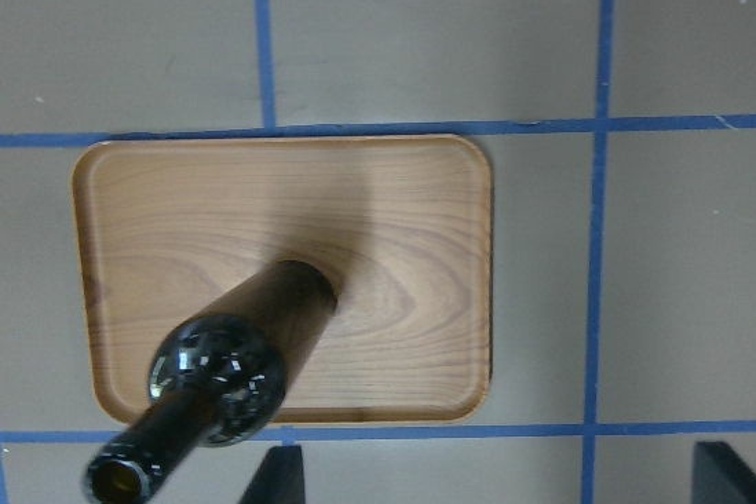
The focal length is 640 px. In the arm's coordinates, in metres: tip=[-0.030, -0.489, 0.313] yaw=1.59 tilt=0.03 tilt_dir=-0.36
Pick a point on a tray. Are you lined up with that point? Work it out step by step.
Tray: at (179, 218)
Spot straight below the gripper: (468, 245)
Error right in the image ≈ -0.218 m
Error up in the image ≈ 0.025 m
Image right, in the arm's axes = (cos(yaw), sin(yaw)) = (cos(1.59), sin(1.59)) = (-0.019, 1.000)
Image up, in the arm's axes = (-sin(yaw), cos(yaw)) = (-1.000, -0.019)
Move = error right × image right + error up × image up = -0.218 × (-0.019, 1.000) + 0.025 × (-1.000, -0.019) = (-0.021, -0.218) m
New position = tip + move = (-0.030, -0.489) + (-0.021, -0.218) = (-0.051, -0.707) m
Length of the move = √((-0.021)² + (-0.218)²) = 0.219 m
Lined up (within 0.02 m)? 0.219 ≥ 0.02, so no
